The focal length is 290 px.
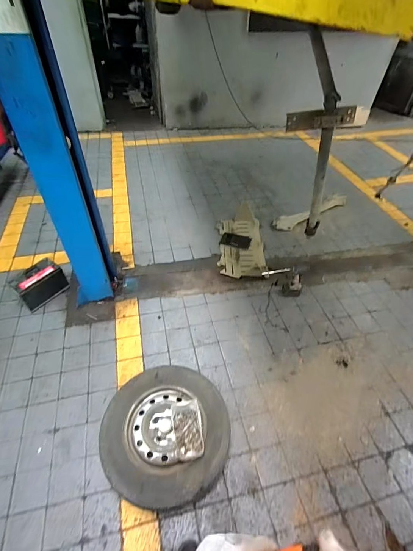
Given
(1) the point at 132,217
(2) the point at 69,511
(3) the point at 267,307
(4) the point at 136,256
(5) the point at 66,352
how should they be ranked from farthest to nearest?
(1) the point at 132,217 > (4) the point at 136,256 > (3) the point at 267,307 > (5) the point at 66,352 > (2) the point at 69,511

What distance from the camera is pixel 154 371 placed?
1.51 metres

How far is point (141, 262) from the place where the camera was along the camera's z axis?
2.34 m

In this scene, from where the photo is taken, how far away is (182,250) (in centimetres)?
241.6

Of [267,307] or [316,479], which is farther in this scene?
[267,307]

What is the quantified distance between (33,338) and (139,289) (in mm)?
742

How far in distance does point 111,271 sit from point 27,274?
543mm

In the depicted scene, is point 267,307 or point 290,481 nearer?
point 290,481

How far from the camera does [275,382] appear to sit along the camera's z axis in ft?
5.42

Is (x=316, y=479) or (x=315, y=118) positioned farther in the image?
(x=315, y=118)

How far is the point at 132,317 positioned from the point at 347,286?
1.57 m

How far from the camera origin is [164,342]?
71.76 inches

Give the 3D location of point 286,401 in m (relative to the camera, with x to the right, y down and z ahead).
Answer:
(0.435, 0.690, 1.580)

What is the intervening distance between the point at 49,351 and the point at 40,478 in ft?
2.26

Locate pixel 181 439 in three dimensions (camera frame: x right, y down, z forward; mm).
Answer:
(-110, 729, 1288)

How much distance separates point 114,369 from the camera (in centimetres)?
169.7

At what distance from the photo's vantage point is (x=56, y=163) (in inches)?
52.10

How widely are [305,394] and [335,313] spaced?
25.66 inches

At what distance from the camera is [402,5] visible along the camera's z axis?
0.39m

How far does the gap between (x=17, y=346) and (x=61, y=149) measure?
122.4 centimetres

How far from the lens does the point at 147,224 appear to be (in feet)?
8.83

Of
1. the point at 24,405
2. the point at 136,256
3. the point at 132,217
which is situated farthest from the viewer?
the point at 132,217

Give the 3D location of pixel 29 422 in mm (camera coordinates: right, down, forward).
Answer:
(-907, 752, 1482)
